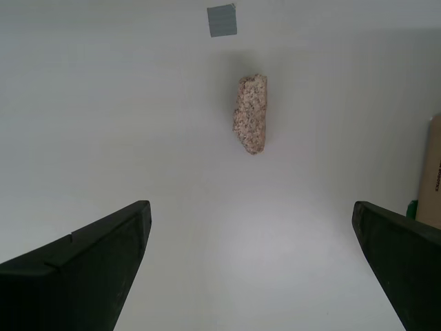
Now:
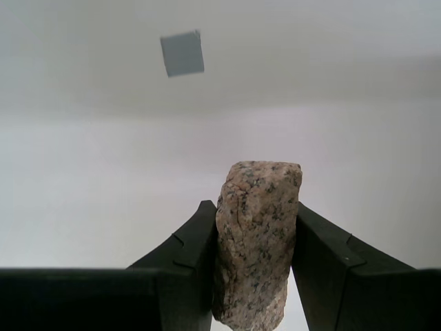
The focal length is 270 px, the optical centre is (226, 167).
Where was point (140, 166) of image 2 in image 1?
[187, 102]
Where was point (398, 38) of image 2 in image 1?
[378, 15]
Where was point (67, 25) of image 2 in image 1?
out of view
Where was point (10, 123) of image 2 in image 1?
[97, 67]
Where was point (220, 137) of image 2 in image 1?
hidden
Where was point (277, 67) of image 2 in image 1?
[288, 33]
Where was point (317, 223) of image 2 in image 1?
on the gripper
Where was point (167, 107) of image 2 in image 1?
[209, 60]
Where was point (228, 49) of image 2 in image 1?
[254, 19]
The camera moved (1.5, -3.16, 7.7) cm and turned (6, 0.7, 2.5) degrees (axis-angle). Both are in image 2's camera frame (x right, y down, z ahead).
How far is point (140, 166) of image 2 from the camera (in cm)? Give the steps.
Match in image 1: (187, 102)
Lens distortion: small
Without the rotation = (187, 102) rotated by (-6, -0.7, -2.5) degrees = (182, 133)
Shift in x = 182 - 140 = 42 px
Pixels from centre = 182 - 226 = -44 px
Depth = (focal length × move right - pixels from centre × move ahead) / shift = (270 × 1.5 - (-44) × 7.7) / 42 = (405 - (-338.8)) / 42 = 743.8 / 42 = 17.7 cm
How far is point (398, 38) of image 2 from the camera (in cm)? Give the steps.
Match in image 1: (378, 15)
Lens distortion: small
Without the rotation = (378, 15) rotated by (-6, -0.7, -2.5) degrees = (360, 45)
Shift in x = 360 - 398 = -38 px
Pixels from centre = 360 - 226 = 134 px
Depth = (focal length × move right - pixels from centre × move ahead) / shift = (270 × 1.5 - 134 × 7.7) / (-38) = (405 - 1031.8) / (-38) = -626.8 / (-38) = 16.5 cm
